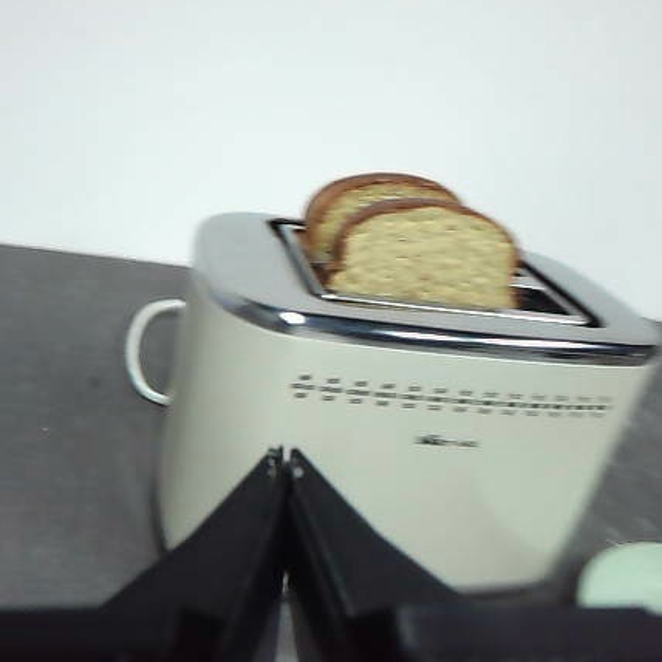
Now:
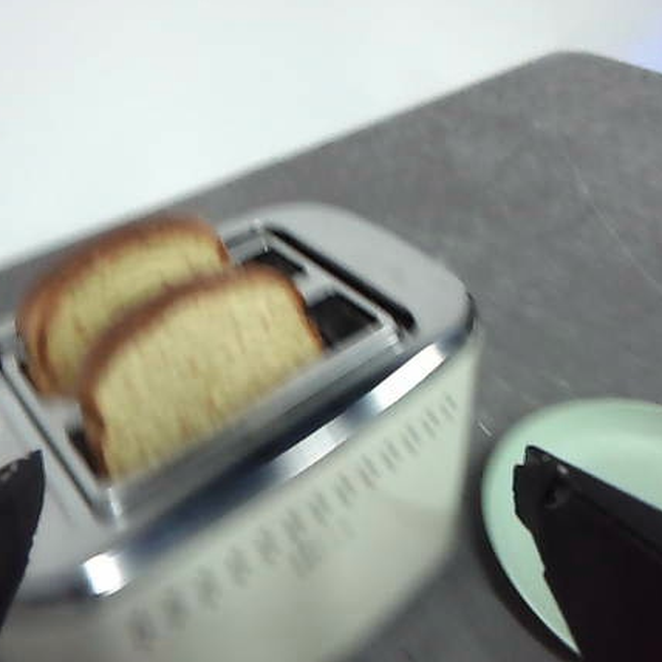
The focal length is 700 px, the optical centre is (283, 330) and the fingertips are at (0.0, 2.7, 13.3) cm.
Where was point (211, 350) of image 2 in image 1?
[435, 254]
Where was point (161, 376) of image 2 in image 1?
[394, 248]
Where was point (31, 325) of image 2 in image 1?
[316, 205]
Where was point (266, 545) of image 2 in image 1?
[413, 393]
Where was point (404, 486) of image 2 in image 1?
[534, 449]
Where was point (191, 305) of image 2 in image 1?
[437, 215]
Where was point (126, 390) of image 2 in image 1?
[367, 244]
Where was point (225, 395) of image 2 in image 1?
[428, 291]
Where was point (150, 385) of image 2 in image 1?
[383, 251]
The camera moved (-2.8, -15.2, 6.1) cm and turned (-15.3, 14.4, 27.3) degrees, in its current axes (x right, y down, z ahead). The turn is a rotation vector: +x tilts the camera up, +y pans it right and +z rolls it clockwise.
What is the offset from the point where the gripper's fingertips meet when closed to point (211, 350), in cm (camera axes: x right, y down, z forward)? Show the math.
In image 1: (435, 254)
Lens distortion: small
Corrected for the turn = (435, 254) rotated by (15.3, -14.4, -27.3) degrees = (166, 39)
Disparity in y = 39 - 350 = -311 px
Pixels from centre = 39 - 330 = -291 px
Depth = (focal length × move down - pixels from centre × move ahead) / disparity = (700 × (-15.2) - (-291) × 6.1) / (-311) = (-10640 - (-1775.1)) / (-311) = -8864.9 / (-311) = 28.5 cm
Right of the camera = (x - centre x) × depth / focal length = (211 - 283) × 28.5 / 700 = -2.9 cm
Down from the camera = (y - centre y) × depth / focal length = (350 - 330) × 28.5 / 700 = 0.8 cm
From the fingertips = (right, down, depth) - fingertips = (-2.9, 0.8, 28.5) - (0.0, 2.7, 13.3) = (-2.9, -1.9, 15.2) cm
Between the fingers? no
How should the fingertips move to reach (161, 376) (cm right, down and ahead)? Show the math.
In image 1: (394, 248)
Lens distortion: small
Corrected for the turn = (394, 248) rotated by (15.3, -14.4, -27.3) degrees = (124, 51)
Disparity in y = 51 - 376 = -325 px
Pixels from centre = 51 - 330 = -279 px
Depth = (focal length × move down - pixels from centre × move ahead) / disparity = (700 × (-15.2) - (-279) × 6.1) / (-325) = (-10640 - (-1701.9)) / (-325) = -8938.1 / (-325) = 27.5 cm
Right of the camera = (x - centre x) × depth / focal length = (161 - 283) × 27.5 / 700 = -4.8 cm
Down from the camera = (y - centre y) × depth / focal length = (376 - 330) × 27.5 / 700 = 1.8 cm
From the fingertips = (right, down, depth) - fingertips = (-4.8, 1.8, 27.5) - (0.0, 2.7, 13.3) = (-4.8, -0.9, 14.2) cm
Between the fingers? no
